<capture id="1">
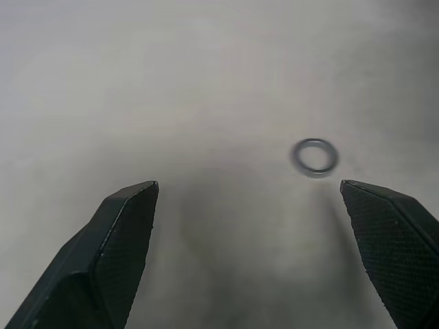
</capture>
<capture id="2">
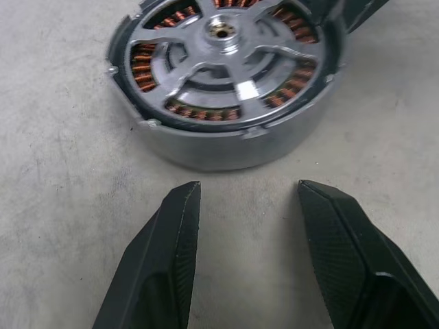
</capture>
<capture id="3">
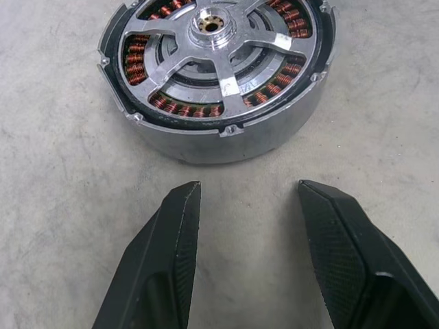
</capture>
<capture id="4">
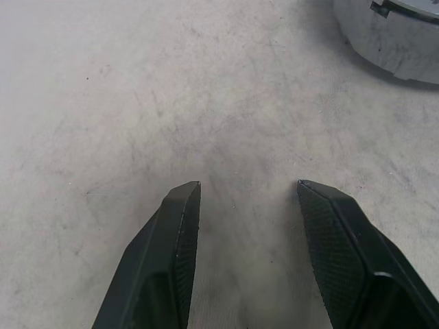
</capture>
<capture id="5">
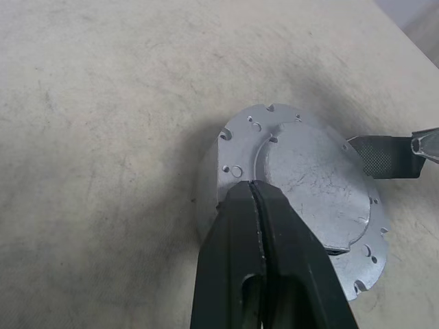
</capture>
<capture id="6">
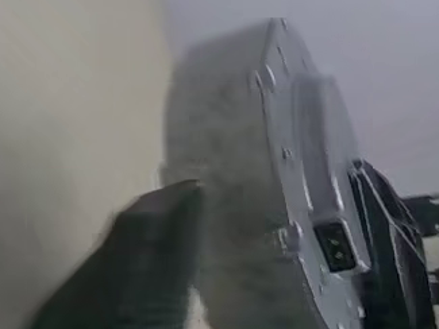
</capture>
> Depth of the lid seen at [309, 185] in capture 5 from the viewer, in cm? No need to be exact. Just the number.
12
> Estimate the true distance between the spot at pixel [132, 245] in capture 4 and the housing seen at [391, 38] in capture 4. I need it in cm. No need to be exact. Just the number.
11
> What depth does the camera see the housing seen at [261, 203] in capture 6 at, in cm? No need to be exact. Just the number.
11
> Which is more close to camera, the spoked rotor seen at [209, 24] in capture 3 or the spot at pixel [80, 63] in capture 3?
spoked rotor seen at [209, 24] in capture 3
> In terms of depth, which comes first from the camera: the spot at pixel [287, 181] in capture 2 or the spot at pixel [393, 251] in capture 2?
spot at pixel [393, 251] in capture 2
